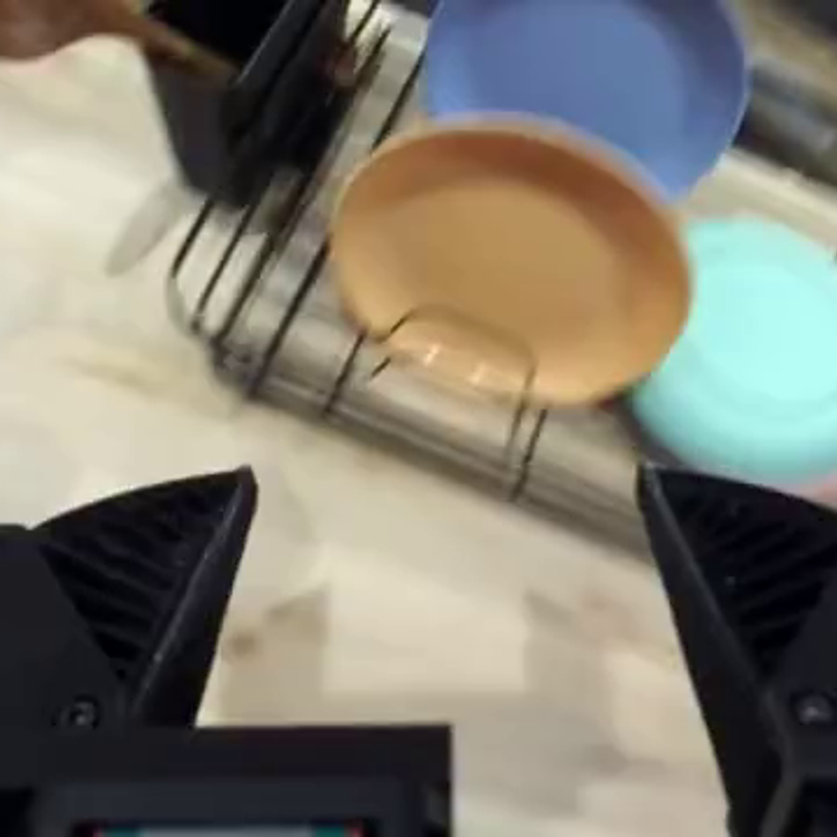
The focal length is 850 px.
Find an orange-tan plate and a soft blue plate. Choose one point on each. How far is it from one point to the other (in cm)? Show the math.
Orange-tan plate: at (508, 254), depth ≈ 43.4 cm
Soft blue plate: at (626, 68), depth ≈ 46.6 cm
Offset across the image ≈ 12.7 cm
Depth offset = 46.6 - 43.4 = 3.2 cm
Distance = √(offset across the image² + depth offset²) = √(12.7² + 3.2²) = 13.1 cm
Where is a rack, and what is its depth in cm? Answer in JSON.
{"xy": [549, 456], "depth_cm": 48.4}
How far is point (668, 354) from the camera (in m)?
0.455
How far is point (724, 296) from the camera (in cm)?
47.6
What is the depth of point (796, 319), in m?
0.477
